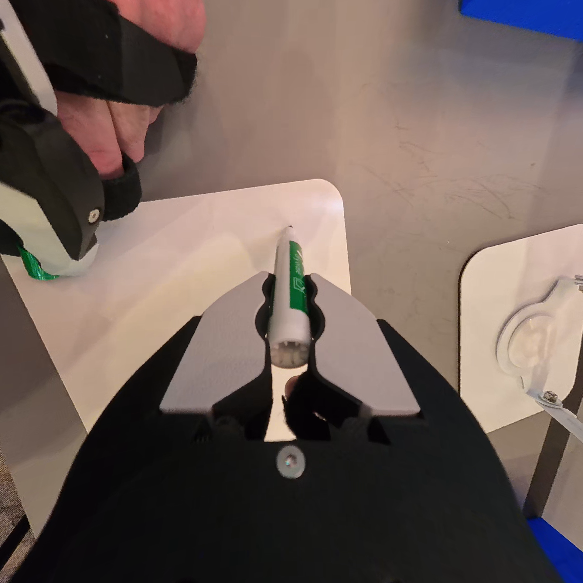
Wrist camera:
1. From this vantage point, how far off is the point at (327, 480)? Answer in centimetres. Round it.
5 centimetres
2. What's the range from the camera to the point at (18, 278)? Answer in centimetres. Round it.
16 centimetres
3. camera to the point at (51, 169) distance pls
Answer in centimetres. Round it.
7 centimetres
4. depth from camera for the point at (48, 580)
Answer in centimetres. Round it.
4 centimetres
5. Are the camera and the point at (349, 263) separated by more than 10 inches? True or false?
false
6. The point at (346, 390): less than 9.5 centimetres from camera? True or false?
true
